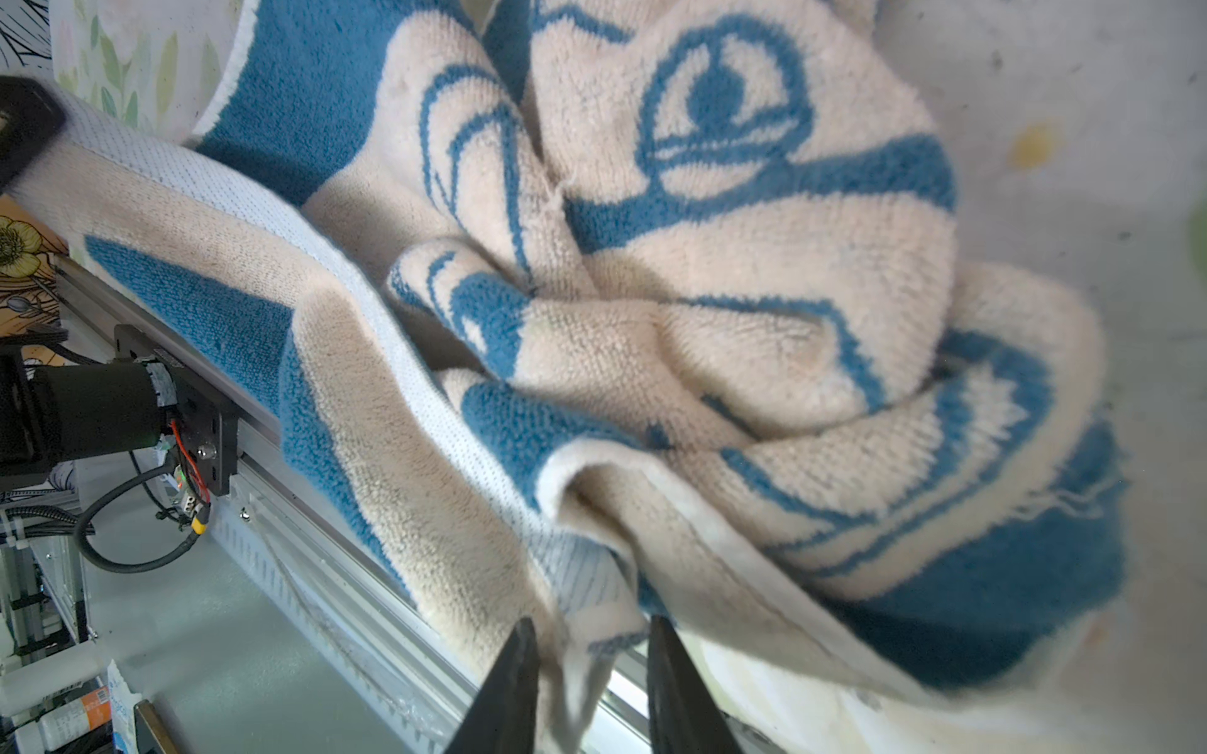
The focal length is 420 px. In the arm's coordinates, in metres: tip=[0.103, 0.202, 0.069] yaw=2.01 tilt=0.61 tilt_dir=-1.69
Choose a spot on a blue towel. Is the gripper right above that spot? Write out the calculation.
Blue towel: pixel (717, 293)
Where the gripper would land: (587, 640)
Error right in the image ~ 0.022 m
Error up in the image ~ 0.072 m
Image right, in the arm's axes = (cos(yaw), sin(yaw)) = (cos(2.01), sin(2.01)) = (-0.425, 0.905)
Image up, in the arm's axes = (-sin(yaw), cos(yaw)) = (-0.905, -0.425)
Move = error right * image right + error up * image up = 0.022 * (-0.425, 0.905) + 0.072 * (-0.905, -0.425) = (-0.075, -0.011) m
Goal = tip + move = (0.103, 0.202) + (-0.075, -0.011) = (0.028, 0.191) m
Distance to move = sqrt((-0.075)**2 + (-0.011)**2) = 0.076 m
Lined up (within 0.02 m)? 0.076 >= 0.02, so no
